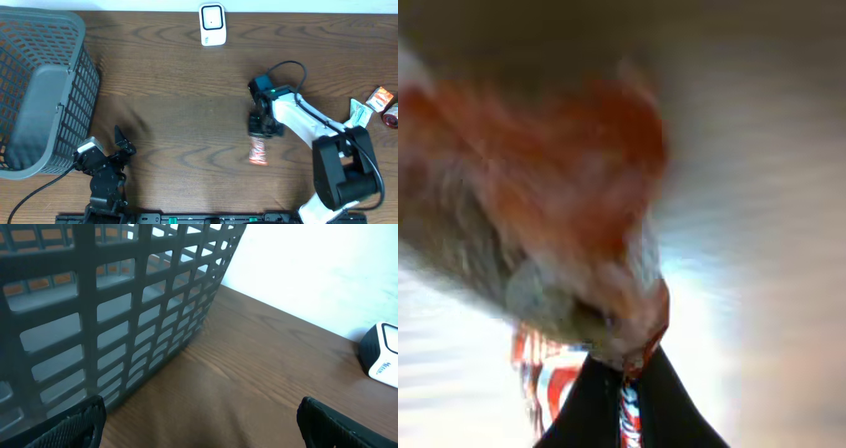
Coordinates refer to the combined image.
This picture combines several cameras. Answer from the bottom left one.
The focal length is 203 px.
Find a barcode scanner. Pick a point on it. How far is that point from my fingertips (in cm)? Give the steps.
Where the fingertips would meet: at (198, 408), depth ≈ 9.5 cm
Barcode scanner: at (381, 353), depth ≈ 40.3 cm
Ahead = object depth − fingertip depth = 40.3 − 9.5 = 30.8 cm
Right of the fingertips ≈ 36.5 cm
Down from the fingertips ≈ 0.1 cm
Total distance = √(ahead² + right² + down²) = √(30.8² + 36.5² + 0.1²) = 47.8 cm
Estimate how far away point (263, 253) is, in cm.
52.5
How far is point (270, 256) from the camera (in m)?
0.520
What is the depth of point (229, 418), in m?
0.274
